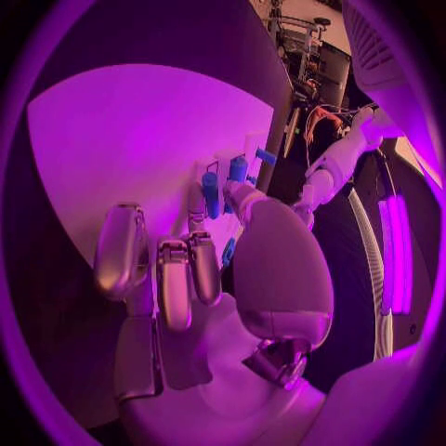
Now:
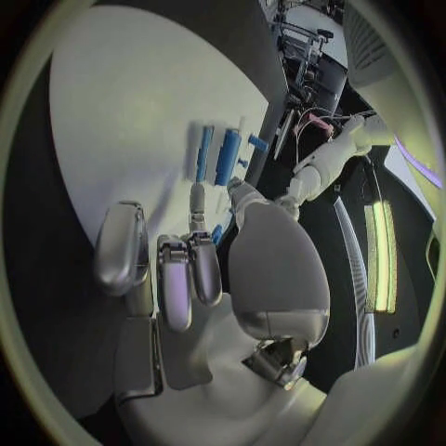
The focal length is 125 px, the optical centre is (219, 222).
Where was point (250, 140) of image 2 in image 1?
[257, 155]
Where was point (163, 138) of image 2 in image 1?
[167, 187]
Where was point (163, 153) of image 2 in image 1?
[168, 201]
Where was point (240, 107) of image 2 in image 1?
[243, 126]
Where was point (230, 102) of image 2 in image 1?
[233, 126]
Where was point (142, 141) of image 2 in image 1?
[146, 198]
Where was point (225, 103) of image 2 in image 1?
[227, 129]
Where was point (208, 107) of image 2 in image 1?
[209, 140]
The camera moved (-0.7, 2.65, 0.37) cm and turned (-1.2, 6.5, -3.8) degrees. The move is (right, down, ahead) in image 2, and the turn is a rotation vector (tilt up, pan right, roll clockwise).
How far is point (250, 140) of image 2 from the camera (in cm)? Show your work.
Same point in image 1: (257, 155)
Lens distortion: too large to triangulate
Depth ≈ 23.3 cm
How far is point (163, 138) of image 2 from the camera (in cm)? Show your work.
Same point in image 1: (167, 187)
Lens distortion: too large to triangulate
Depth ≈ 8.8 cm
